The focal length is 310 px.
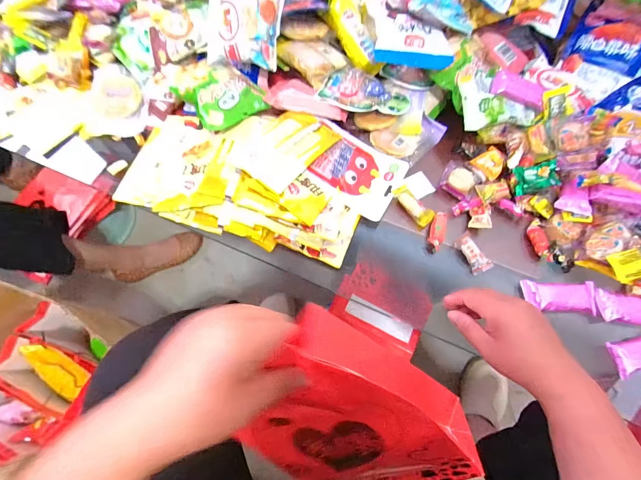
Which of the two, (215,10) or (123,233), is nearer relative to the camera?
(215,10)

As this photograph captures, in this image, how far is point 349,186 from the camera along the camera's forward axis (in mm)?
477

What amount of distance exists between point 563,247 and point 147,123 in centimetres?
69.1

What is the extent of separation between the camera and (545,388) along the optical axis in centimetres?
30.9

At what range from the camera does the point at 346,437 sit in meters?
0.293

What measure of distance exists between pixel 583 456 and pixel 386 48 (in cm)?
55.6

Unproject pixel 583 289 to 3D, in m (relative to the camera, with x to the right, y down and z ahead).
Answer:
(0.361, 0.068, 0.418)

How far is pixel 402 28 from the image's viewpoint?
1.556ft

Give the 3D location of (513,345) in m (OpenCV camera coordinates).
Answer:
(0.203, 0.110, 0.323)

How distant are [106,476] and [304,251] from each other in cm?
30.2

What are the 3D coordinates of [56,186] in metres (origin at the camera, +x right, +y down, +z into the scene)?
(-0.750, -0.153, 0.921)

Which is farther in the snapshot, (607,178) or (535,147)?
(535,147)

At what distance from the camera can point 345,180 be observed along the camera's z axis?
1.558 feet

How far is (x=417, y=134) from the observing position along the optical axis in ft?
1.700

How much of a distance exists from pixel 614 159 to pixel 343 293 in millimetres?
556

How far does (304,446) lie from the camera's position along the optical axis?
1.015 ft

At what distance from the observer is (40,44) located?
1.910 feet

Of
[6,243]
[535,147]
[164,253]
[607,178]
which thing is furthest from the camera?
[164,253]

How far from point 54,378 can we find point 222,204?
51.8cm

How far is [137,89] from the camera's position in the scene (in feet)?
1.801

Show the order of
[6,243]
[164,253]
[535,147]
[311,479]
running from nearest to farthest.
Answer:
[311,479] → [535,147] → [6,243] → [164,253]

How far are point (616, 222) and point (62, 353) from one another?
96.8 centimetres

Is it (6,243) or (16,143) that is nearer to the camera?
(16,143)
